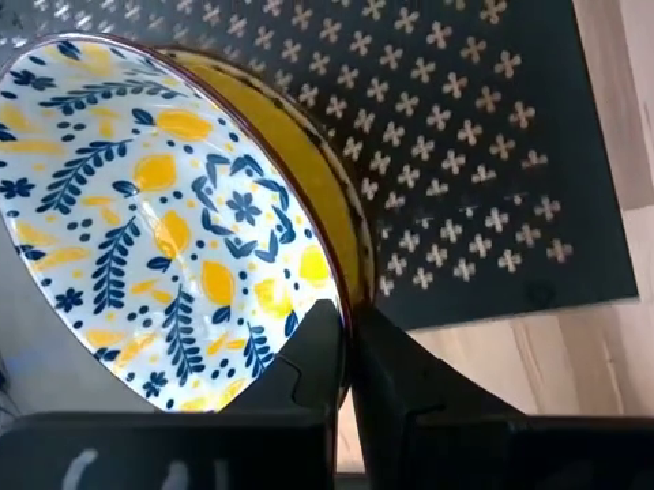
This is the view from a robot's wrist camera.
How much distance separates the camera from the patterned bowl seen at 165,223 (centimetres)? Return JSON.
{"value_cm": 15.9}
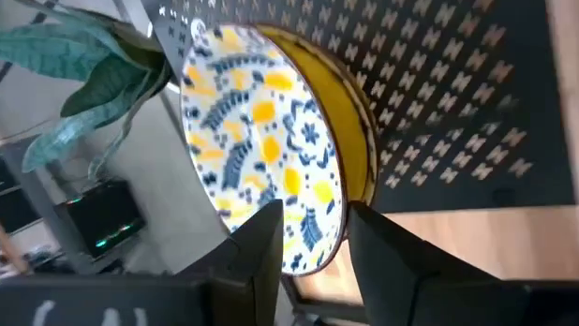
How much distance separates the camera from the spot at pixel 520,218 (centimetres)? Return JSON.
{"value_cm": 30.4}
